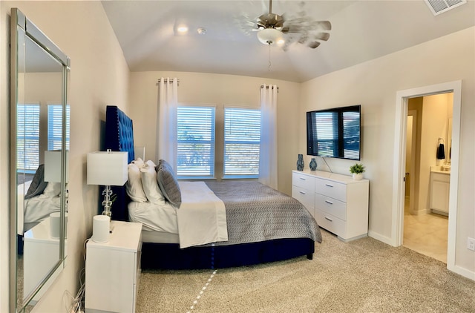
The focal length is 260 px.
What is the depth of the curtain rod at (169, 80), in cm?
466.0
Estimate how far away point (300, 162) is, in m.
4.75
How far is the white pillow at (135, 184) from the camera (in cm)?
258.4
